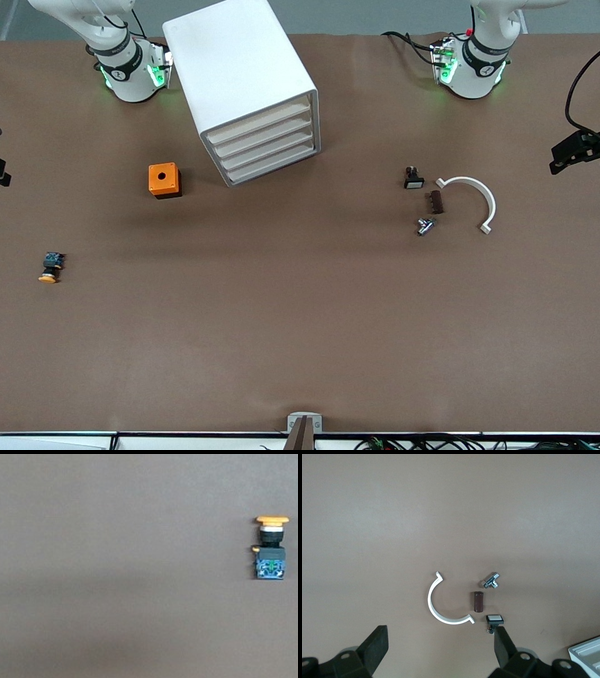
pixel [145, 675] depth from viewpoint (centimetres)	58.9
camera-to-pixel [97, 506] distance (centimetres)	57.0
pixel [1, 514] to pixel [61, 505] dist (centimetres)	7.9
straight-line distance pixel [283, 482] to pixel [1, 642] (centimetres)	42.9
